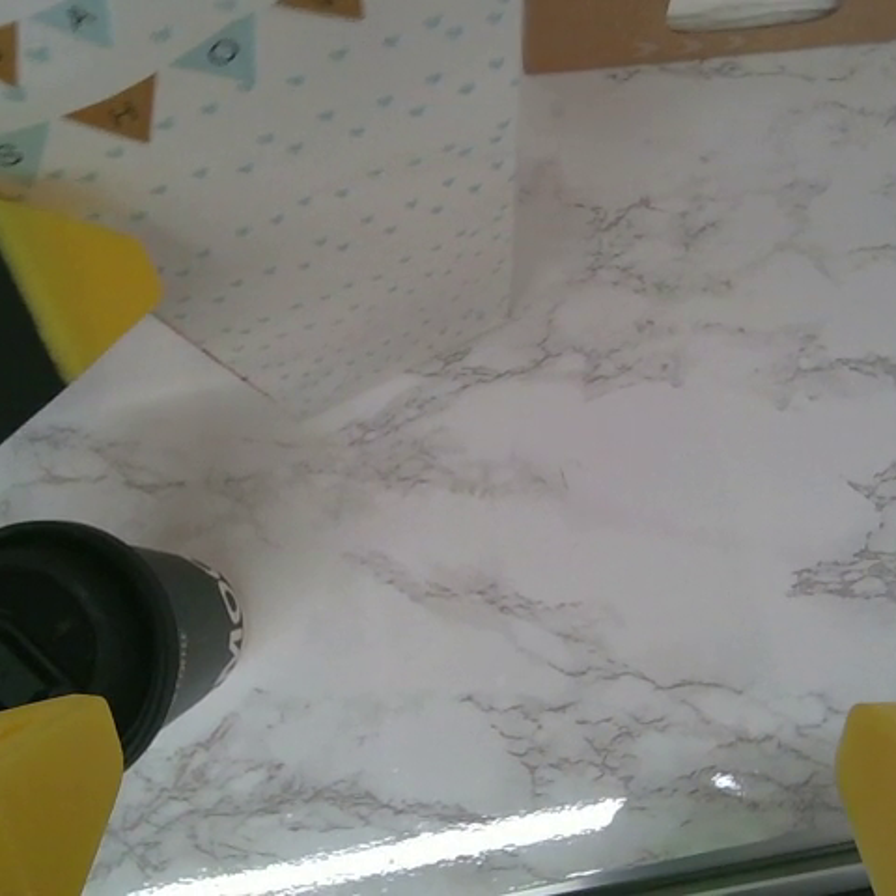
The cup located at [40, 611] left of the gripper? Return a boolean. true
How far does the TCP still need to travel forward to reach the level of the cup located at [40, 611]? 10.8 cm
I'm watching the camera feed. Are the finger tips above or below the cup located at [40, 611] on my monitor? below
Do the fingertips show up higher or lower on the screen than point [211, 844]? higher
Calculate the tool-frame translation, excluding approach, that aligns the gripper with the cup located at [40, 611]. left by 13.2 cm; down by 6.3 cm
